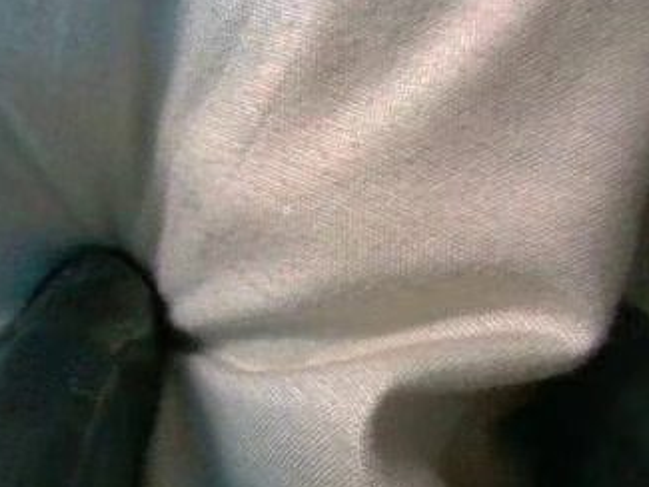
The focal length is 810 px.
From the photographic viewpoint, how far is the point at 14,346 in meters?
0.07

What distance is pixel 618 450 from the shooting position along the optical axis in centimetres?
6.9

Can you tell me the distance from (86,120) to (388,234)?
3.1cm

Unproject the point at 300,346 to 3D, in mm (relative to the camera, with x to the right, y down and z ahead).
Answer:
(-2, 10, 76)

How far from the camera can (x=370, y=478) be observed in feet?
0.22

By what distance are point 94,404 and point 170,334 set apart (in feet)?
0.06

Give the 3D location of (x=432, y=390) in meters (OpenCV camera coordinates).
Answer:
(0.009, 0.012, 0.069)

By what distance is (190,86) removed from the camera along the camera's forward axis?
0.07 meters

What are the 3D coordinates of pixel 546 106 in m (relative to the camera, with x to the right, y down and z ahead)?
(0.016, -0.010, 0.062)

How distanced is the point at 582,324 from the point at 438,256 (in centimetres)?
1.2

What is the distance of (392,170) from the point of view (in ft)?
0.21

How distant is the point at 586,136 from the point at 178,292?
0.04 meters

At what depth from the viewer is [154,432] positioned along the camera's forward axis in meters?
0.08

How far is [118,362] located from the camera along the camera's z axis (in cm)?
7.1

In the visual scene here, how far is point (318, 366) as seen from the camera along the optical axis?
0.240ft

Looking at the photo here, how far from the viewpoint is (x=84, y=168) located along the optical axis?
7.9 centimetres

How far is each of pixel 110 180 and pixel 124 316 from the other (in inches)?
0.55
